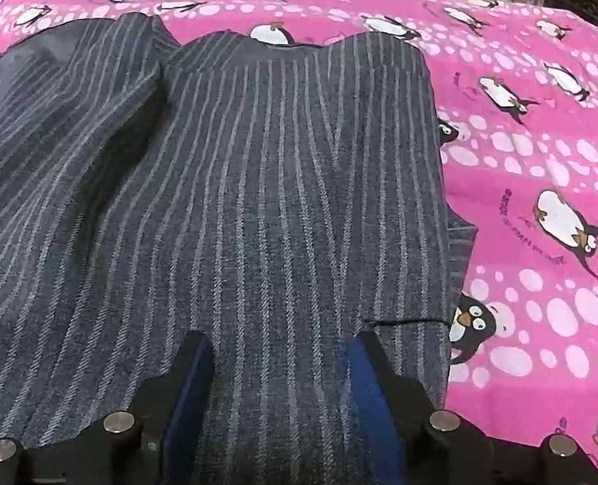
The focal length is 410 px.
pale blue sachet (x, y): not found
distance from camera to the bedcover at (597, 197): 0.212 m
